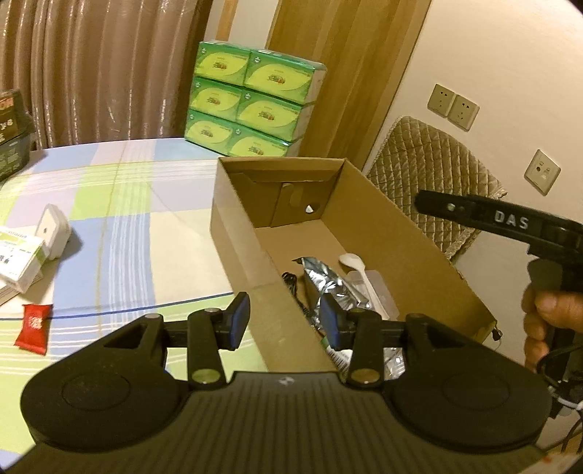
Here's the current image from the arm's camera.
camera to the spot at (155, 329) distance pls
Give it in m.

0.082 m

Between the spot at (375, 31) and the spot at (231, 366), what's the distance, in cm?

87.0 cm

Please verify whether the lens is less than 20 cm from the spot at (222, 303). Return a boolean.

false

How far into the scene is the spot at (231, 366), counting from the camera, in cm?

26.6 cm

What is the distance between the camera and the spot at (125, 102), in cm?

112.1 cm

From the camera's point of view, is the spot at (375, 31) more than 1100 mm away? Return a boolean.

false

